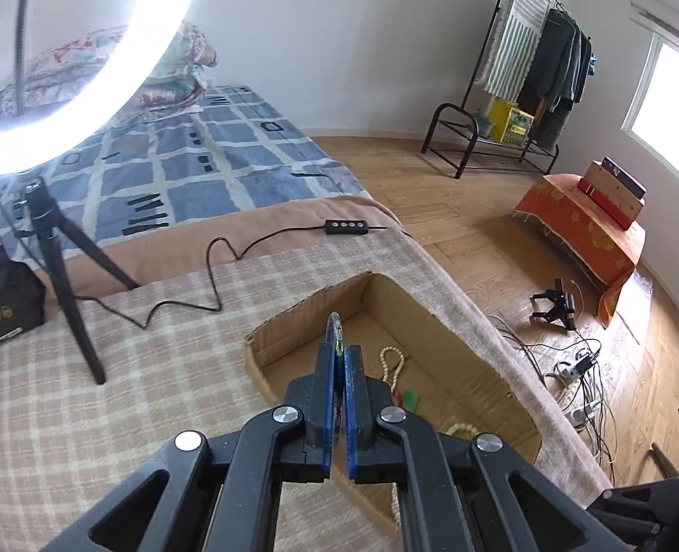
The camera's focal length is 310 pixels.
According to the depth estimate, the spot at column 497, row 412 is 10.7 in from the camera.
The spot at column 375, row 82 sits 59.9 in from the camera.
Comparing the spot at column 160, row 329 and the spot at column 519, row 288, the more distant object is the spot at column 519, row 288.
